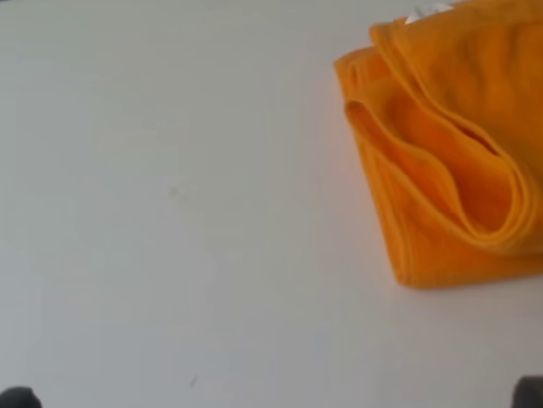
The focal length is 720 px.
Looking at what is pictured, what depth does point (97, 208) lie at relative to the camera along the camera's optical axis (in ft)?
1.546

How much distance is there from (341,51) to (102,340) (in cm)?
26.8

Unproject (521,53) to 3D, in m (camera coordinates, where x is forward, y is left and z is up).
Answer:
(0.482, -0.162, 0.097)

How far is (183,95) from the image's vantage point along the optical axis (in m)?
0.511

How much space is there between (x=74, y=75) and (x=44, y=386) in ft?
0.723

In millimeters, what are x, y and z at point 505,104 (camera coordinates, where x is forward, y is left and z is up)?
(464, -147, 62)

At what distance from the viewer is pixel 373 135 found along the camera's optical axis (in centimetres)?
46.8

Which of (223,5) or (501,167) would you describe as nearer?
(501,167)

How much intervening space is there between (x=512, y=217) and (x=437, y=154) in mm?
68

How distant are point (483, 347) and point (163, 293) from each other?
0.659 ft

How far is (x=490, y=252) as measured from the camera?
0.440 meters

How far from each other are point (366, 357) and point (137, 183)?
0.188m

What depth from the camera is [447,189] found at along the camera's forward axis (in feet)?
1.389

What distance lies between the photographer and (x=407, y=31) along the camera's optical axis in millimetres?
489

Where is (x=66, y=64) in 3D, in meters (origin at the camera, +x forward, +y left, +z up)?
(0.516, 0.147, 0.100)

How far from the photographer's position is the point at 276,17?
1.782ft

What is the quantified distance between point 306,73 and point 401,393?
233mm

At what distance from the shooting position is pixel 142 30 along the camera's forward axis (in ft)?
1.746

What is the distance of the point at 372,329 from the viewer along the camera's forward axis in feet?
1.470
